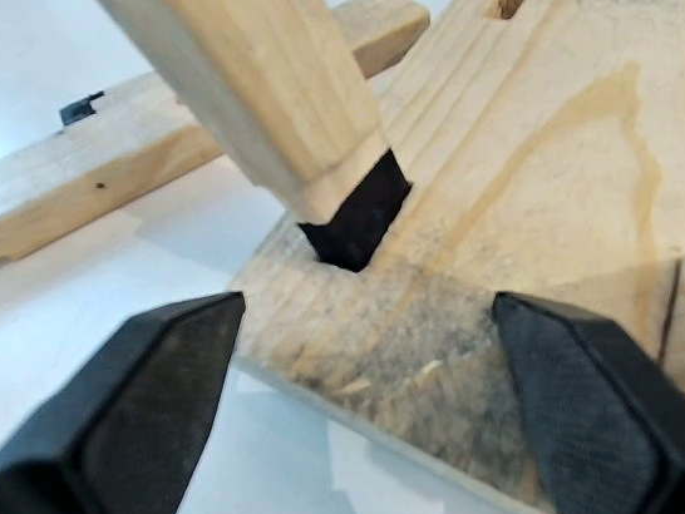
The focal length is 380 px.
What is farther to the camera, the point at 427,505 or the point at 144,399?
the point at 427,505

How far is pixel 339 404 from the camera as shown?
0.089 m

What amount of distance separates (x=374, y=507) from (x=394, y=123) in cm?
12.5

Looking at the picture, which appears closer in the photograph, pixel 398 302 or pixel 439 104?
pixel 398 302

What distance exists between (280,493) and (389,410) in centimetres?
4.8

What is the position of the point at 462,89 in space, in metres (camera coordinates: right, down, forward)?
(0.044, -0.060, 0.143)

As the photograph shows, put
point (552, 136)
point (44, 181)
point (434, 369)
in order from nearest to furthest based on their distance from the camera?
point (434, 369) < point (552, 136) < point (44, 181)

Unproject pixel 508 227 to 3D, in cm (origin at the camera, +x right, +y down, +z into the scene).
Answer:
(4.8, -0.8, 11.0)

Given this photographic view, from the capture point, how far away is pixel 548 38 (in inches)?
5.91

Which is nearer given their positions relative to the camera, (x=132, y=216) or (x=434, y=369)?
(x=434, y=369)

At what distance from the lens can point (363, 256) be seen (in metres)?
0.109

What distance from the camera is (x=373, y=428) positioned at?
0.087 m

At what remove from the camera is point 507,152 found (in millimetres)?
125

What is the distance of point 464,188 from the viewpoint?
0.393ft

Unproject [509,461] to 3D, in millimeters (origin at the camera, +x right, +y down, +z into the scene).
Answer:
(36, 44, 78)

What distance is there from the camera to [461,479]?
0.266 ft

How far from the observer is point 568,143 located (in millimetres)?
123

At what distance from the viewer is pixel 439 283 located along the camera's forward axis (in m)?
0.102

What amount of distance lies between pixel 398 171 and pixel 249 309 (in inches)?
2.36

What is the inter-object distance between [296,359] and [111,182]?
0.418 ft

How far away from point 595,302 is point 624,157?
52 mm

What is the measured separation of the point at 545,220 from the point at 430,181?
36mm

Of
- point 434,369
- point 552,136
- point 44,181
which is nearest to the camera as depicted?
point 434,369
